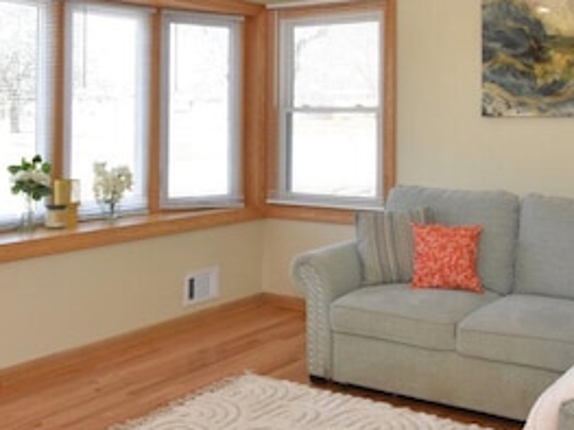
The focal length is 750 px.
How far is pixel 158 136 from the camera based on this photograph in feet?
16.7

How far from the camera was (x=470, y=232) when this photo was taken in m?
3.98

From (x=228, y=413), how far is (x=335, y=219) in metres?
1.88

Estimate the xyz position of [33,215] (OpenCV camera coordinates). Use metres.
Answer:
(-1.43, -0.02, 4.57)

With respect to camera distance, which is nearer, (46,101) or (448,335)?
(448,335)

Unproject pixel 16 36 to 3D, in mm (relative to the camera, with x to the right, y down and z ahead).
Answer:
(-1508, -1020, 4392)

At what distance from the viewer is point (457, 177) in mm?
4644

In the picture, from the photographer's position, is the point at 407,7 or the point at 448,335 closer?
the point at 448,335

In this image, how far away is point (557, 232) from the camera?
149 inches

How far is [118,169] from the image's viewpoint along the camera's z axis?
4.91 meters

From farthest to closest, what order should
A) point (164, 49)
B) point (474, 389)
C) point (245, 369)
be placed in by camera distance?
point (164, 49) > point (245, 369) > point (474, 389)

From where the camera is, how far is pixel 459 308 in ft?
11.9

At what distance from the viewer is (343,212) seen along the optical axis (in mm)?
5120

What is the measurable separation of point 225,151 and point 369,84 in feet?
3.81

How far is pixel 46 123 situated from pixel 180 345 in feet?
5.02

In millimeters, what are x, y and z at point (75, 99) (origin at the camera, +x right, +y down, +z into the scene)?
(-1263, -712, 4710)

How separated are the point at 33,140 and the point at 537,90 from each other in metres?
2.95

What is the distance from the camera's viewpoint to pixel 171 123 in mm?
5164

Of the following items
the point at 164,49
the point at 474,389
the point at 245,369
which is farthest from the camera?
the point at 164,49

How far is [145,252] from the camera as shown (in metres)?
4.84

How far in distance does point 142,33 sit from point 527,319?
3.07 m

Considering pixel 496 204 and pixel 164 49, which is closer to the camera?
pixel 496 204

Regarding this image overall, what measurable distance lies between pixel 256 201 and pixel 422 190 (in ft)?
4.94
